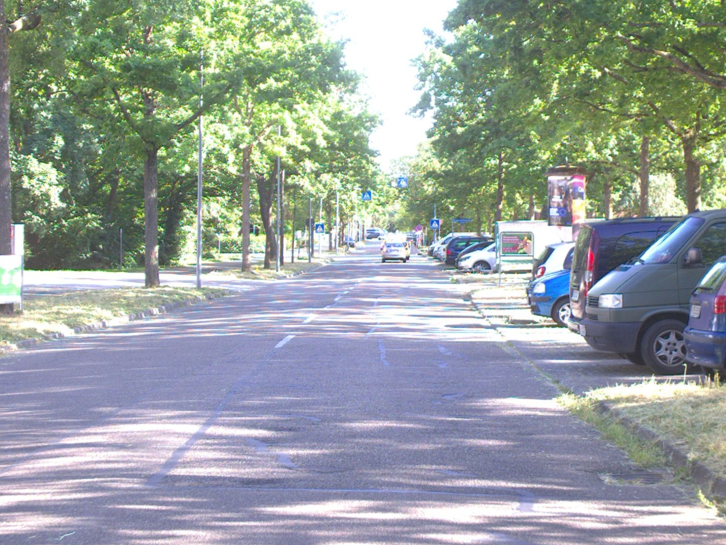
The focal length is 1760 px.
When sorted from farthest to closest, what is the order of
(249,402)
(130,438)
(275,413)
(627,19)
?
1. (627,19)
2. (249,402)
3. (275,413)
4. (130,438)

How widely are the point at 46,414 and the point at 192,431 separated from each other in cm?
248

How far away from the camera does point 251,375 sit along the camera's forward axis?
20954 millimetres

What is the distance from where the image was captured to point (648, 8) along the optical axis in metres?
40.4

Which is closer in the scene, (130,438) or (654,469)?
(654,469)

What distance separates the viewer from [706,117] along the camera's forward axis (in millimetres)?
46919

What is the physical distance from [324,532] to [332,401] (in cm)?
773

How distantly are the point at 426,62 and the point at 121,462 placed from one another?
68433 millimetres

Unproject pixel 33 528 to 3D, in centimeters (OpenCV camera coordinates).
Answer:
(-179, 138, 956)

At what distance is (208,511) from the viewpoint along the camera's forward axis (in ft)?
33.4

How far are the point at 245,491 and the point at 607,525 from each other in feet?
7.72

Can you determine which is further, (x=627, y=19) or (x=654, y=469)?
(x=627, y=19)

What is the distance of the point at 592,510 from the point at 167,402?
24.8ft

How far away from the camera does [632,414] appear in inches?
601

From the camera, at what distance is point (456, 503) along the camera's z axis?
10.6 metres

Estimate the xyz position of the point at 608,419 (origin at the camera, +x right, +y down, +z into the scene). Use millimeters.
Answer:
(2109, 1257, 15153)

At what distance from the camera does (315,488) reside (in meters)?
11.2

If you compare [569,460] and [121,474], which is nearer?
[121,474]

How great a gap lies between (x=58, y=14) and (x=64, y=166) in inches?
1697

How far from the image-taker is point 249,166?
76126 millimetres

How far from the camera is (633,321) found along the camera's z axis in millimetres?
20192

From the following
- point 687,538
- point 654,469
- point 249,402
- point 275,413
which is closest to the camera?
point 687,538

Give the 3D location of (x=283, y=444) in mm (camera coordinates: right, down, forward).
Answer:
(-614, 1328, 13677)
